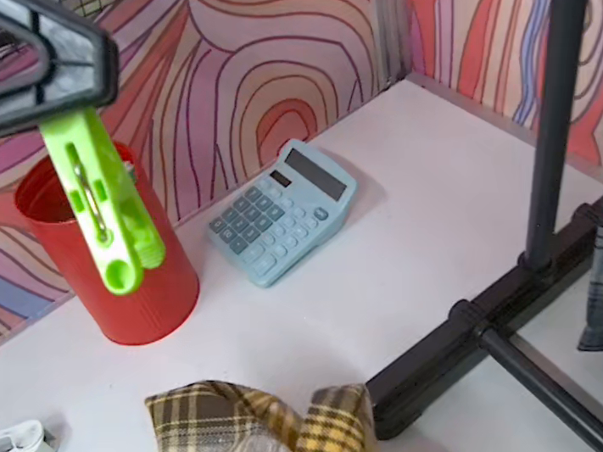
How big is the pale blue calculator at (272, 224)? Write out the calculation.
Physical size ≈ 15.0 cm
Opposite edges: (232, 262), (338, 164)
Size in pixels = √((338 - 232)² + (262 - 164)²) = 144 px
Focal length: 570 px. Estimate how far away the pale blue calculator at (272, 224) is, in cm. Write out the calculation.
Distance from the camera = focal length · physical size / size in pixels = 570 · 15.0 / 144 = 59.4 cm
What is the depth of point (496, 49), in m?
0.692
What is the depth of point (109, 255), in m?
0.142
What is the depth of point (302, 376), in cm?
50.5
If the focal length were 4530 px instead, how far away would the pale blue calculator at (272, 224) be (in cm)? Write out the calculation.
Distance from the camera = focal length · physical size / size in pixels = 4530 · 15.0 / 144 = 471.9 cm
